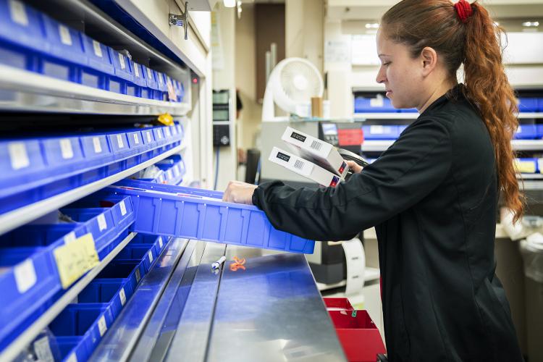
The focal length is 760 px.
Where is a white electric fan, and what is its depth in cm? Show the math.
Pixel: (290, 87)
Opposite edges: (262, 114), (313, 65)
Size in pixels = sqrt((313 - 262)^2 + (114 - 65)^2) = 71 px
Real size: about 26.9 cm
Distance from the camera = focal length * real size / size in pixels = 760 * 26.9 / 71 = 287.9 cm
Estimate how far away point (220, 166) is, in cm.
324.6
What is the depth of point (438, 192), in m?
1.413
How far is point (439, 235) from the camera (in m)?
1.413
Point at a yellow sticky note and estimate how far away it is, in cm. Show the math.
Pixel: (75, 259)
Opposite edges: (60, 280), (92, 235)
Size in pixels = sqrt((92 - 60)^2 + (280 - 235)^2) = 55 px
Real size: about 8.4 cm
Distance from the camera = focal length * real size / size in pixels = 760 * 8.4 / 55 = 116.1 cm
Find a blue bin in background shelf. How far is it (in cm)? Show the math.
Pixel: (207, 220)
Opposite edges: (106, 190), (313, 245)
Size in pixels = sqrt((313 - 106)^2 + (245 - 190)^2) = 214 px
Real size: about 43.0 cm
Distance from the camera = focal length * real size / size in pixels = 760 * 43.0 / 214 = 152.7 cm
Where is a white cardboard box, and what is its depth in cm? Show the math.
Pixel: (303, 167)
Opposite edges: (271, 153), (338, 182)
Size in pixels = sqrt((338 - 271)^2 + (182 - 153)^2) = 73 px
Real size: about 15.6 cm
Distance from the camera = focal length * real size / size in pixels = 760 * 15.6 / 73 = 162.4 cm
